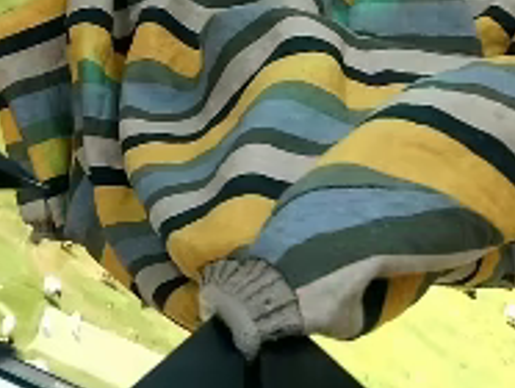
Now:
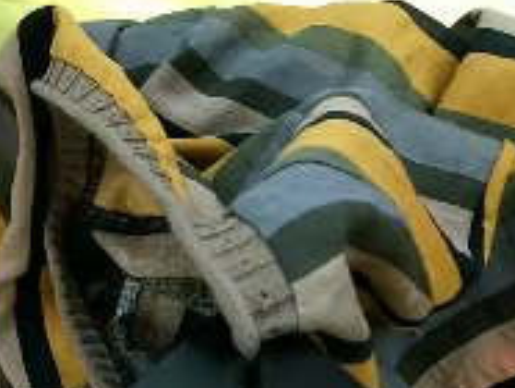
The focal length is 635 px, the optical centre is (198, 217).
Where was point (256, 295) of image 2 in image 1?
moved
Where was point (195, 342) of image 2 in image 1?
on the gripper
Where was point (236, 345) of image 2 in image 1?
on the gripper
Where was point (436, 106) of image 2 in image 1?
out of view
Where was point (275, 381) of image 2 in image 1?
on the gripper
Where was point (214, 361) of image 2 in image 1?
on the gripper
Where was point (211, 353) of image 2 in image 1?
on the gripper
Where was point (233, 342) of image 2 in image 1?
on the gripper
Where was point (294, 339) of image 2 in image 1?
on the gripper
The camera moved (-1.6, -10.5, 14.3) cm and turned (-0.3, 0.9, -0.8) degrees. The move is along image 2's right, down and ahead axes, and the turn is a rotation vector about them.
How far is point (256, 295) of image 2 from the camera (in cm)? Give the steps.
Same point in image 1: it moved, so can't triangulate
Estimated depth ≈ 12.8 cm
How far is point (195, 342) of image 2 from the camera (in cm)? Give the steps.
Same point in image 1: it moves with the camera, so can't triangulate
Estimated depth ≈ 13.2 cm
